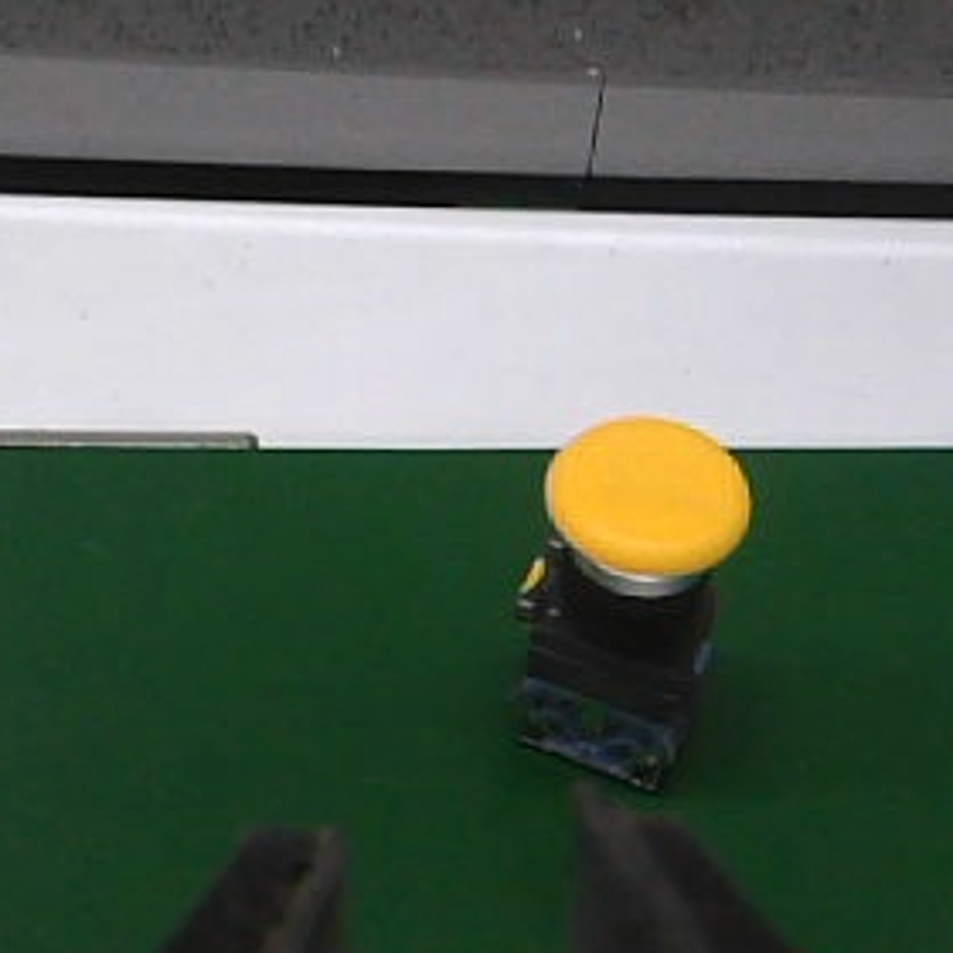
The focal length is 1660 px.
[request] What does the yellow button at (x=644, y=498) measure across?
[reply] 0.038m
